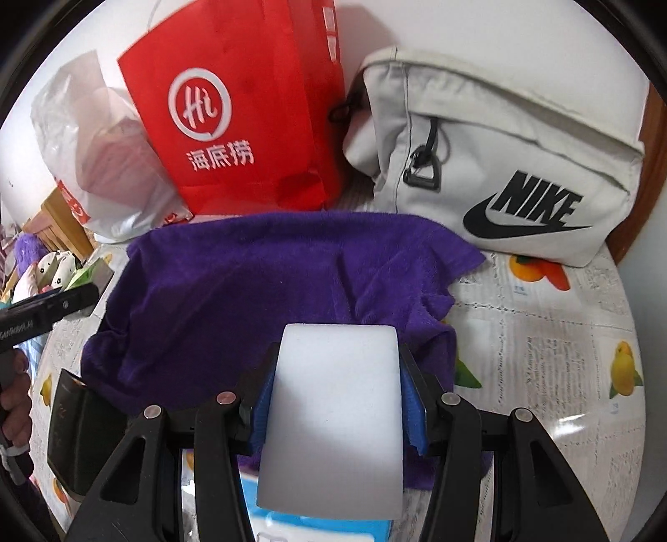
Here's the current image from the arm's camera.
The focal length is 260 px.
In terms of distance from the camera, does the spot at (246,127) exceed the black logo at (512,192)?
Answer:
yes
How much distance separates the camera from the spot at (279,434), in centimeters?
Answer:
7.7 centimeters
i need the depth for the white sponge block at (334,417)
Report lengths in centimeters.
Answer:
8.1 centimeters
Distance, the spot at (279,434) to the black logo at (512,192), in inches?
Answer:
9.0 inches
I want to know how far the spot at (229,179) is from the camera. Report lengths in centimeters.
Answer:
25.7 centimeters
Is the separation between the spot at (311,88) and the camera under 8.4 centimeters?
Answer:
no
